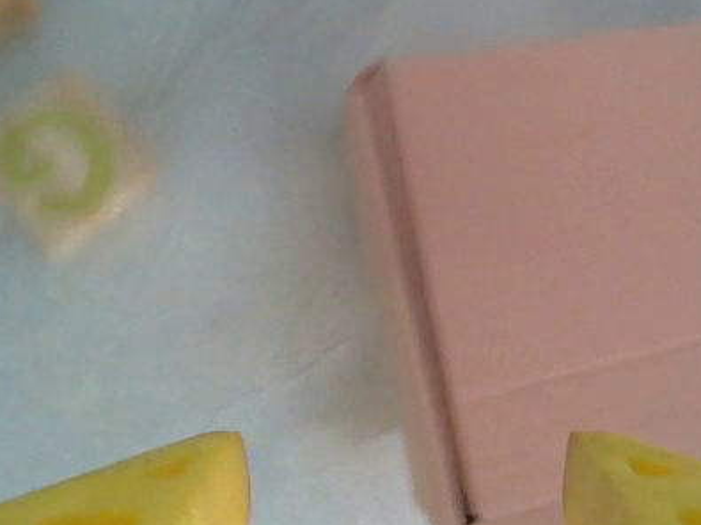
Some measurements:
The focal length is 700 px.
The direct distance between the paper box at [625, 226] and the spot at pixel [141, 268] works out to 11.8 centimetres.
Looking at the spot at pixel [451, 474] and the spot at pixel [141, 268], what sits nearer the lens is the spot at pixel [451, 474].
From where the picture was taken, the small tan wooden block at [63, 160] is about 15.6 centimetres away.
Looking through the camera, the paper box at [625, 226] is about 16.1 centimetres away.
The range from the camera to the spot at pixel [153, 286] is 17.7 centimetres.
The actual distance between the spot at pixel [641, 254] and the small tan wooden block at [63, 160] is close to 13.3 centimetres.
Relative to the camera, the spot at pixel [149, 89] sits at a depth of 17.6 centimetres.
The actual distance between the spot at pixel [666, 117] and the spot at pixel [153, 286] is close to 13.4 centimetres.
